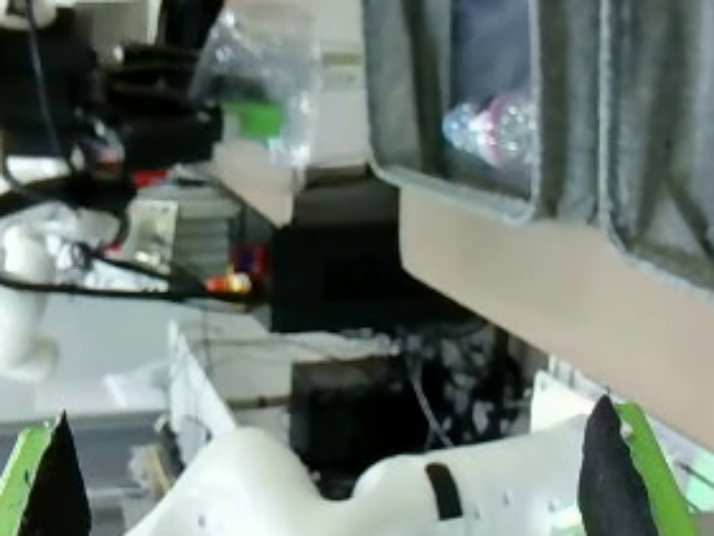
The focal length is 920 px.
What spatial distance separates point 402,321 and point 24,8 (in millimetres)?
1636

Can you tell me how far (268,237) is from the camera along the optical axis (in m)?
2.019

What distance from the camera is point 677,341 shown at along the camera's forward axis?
0.589 m

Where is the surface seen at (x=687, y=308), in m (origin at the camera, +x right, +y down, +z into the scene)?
(0.213, 0.028, 0.576)

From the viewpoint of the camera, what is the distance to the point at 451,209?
2.925 feet

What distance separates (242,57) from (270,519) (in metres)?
0.390

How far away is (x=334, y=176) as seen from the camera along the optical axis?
2.243 meters

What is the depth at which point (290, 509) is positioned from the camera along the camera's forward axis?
756mm

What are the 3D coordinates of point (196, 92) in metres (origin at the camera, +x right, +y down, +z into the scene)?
(-0.095, -0.104, 0.546)

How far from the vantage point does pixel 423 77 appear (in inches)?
33.54

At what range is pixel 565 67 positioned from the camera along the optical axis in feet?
1.958

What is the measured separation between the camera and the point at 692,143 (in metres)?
0.530

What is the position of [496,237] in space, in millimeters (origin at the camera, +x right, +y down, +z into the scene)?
(123, -26, 813)

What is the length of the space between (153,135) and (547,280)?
0.364 m

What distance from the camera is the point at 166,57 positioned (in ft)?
1.909
